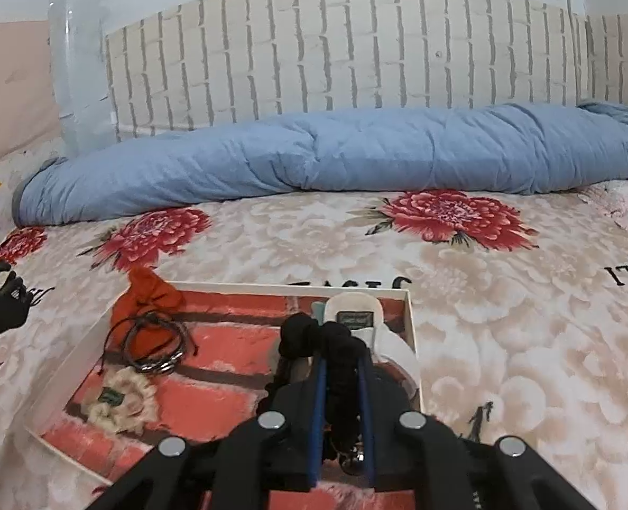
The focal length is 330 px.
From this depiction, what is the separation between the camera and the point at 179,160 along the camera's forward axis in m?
0.689

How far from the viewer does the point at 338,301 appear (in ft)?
0.934

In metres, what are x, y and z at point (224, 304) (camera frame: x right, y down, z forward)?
(-0.102, 0.055, 0.358)

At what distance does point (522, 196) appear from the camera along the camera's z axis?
612 mm

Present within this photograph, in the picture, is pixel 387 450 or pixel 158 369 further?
pixel 158 369

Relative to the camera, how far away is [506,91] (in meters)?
0.892

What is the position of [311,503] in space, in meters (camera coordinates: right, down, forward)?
(-0.005, 0.161, 0.167)

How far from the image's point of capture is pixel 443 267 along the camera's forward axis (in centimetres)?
39.0

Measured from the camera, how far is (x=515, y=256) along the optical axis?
39.3cm

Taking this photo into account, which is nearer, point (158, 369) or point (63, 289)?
point (158, 369)

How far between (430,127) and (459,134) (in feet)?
0.224

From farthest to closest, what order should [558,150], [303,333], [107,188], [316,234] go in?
[107,188] > [558,150] > [316,234] > [303,333]

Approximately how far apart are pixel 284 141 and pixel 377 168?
0.680 feet

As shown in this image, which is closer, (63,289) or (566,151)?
(63,289)

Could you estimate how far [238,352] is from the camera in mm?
299

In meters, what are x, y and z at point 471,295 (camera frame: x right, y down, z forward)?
(0.177, 0.045, 0.335)

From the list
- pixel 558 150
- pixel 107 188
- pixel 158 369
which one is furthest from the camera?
pixel 107 188

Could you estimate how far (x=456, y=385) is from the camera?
24.3 centimetres

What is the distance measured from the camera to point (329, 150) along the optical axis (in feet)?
2.145

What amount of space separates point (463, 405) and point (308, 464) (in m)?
0.216

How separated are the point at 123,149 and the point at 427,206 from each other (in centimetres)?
82.0

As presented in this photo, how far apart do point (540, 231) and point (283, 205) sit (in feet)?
1.584

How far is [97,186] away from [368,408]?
0.878 meters
